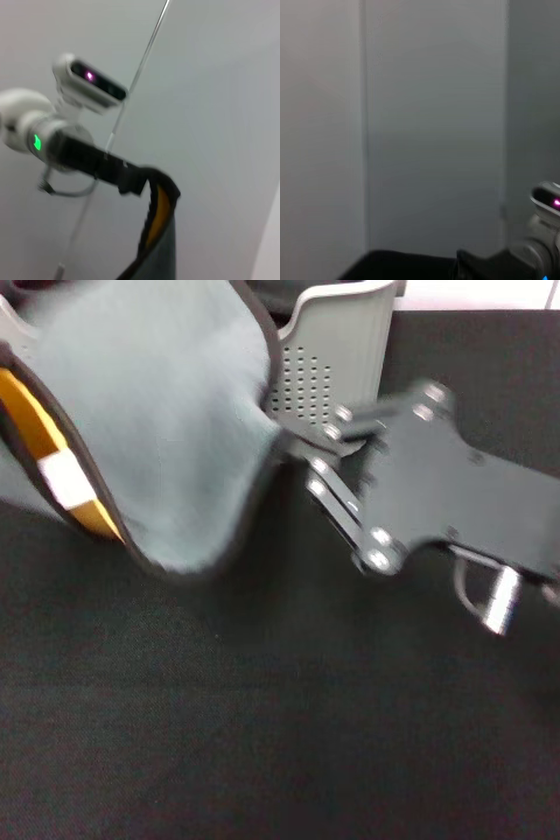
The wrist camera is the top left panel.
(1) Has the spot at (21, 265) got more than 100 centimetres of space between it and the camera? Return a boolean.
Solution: false
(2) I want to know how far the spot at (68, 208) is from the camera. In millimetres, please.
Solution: 647 millimetres from the camera.
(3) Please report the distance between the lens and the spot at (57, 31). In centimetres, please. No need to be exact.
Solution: It's about 65 centimetres away.
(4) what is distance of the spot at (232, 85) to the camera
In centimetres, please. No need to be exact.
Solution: It's 71 centimetres away.
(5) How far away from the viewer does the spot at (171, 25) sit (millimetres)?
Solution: The camera is 699 millimetres from the spot at (171, 25).
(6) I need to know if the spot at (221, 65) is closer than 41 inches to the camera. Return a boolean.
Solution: true
